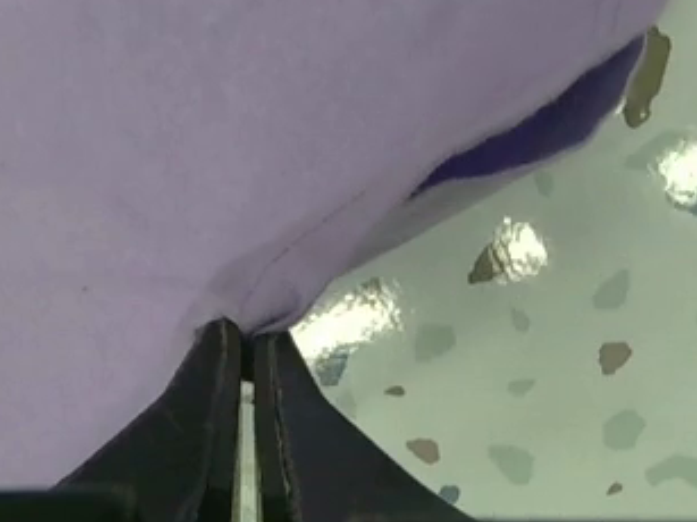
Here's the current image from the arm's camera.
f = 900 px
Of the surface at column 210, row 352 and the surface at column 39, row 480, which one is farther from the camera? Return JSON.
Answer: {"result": "surface at column 39, row 480"}
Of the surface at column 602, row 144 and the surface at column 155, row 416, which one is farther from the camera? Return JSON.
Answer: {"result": "surface at column 602, row 144"}
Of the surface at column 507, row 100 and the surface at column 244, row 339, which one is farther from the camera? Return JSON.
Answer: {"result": "surface at column 507, row 100"}
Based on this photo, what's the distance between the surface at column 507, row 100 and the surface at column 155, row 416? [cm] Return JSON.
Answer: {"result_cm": 17.7}
